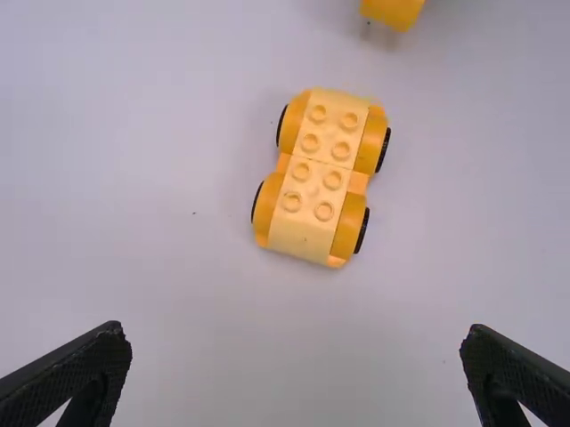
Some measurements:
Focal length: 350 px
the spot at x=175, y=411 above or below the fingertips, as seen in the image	Below
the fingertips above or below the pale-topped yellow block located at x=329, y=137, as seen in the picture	Below
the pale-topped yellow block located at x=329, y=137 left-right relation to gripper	Right
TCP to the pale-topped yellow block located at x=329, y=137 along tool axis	10.6 cm
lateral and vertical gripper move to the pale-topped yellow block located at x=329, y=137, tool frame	1.8 cm right; 3.1 cm up
